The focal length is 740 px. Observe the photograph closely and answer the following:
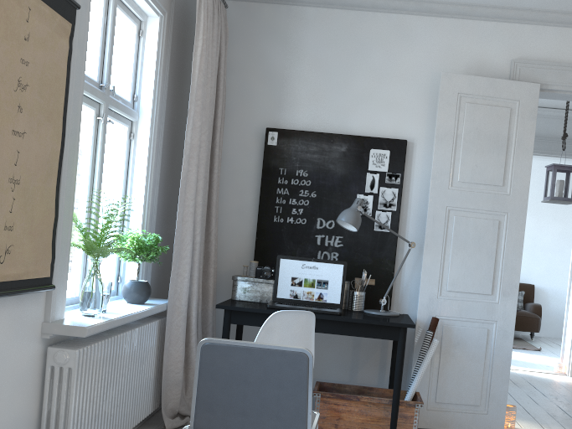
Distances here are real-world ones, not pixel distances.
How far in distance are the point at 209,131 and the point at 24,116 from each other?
2.00 m

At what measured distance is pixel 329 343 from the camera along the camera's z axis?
501 centimetres

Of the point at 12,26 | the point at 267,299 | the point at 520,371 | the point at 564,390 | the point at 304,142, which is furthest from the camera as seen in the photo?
the point at 520,371

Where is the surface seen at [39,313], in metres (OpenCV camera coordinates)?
(-0.98, 0.40, 2.98)

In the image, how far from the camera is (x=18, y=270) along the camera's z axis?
2686mm

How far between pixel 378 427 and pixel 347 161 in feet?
5.76

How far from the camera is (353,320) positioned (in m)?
4.23

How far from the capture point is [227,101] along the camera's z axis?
203 inches

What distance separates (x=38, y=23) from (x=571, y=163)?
34.5 ft

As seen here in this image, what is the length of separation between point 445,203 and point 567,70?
120 centimetres

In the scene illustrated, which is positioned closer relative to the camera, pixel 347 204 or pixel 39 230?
pixel 39 230

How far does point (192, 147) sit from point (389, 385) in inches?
77.5

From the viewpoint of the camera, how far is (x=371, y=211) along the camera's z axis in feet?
16.3

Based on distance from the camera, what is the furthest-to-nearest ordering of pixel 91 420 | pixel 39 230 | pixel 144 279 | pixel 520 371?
pixel 520 371, pixel 144 279, pixel 91 420, pixel 39 230

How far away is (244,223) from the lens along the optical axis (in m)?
5.10

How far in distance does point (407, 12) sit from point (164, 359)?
2765 millimetres

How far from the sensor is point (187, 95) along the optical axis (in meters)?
5.05

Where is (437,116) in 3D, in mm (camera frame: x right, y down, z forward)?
(983, -630, 4826)

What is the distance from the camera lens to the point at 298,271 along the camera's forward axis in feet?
15.3

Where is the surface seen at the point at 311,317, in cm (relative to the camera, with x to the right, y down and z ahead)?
(13, 54, 381)

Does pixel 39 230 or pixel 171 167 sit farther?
pixel 171 167

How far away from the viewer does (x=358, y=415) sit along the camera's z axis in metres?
4.37
